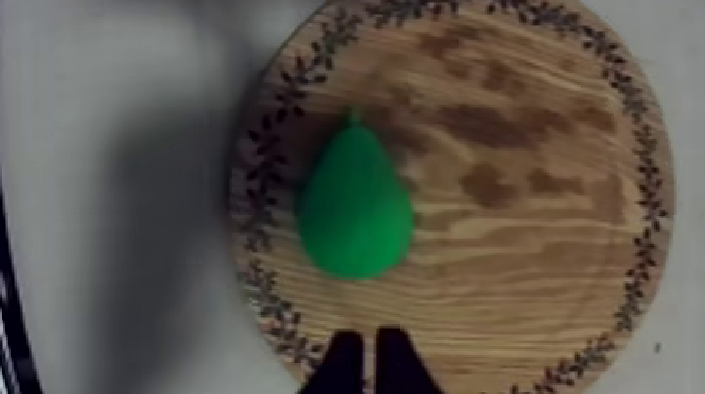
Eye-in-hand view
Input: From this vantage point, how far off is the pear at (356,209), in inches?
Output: 11.9
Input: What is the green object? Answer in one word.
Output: Pear
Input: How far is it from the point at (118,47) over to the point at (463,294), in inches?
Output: 10.1
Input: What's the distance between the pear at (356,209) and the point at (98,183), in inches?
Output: 5.9
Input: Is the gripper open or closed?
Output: The gripper is nearly closed, with only a narrow gap between its fingers.
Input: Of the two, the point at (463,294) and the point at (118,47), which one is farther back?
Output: point at (463,294)
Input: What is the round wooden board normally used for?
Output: It is normally used for serving or holding food.
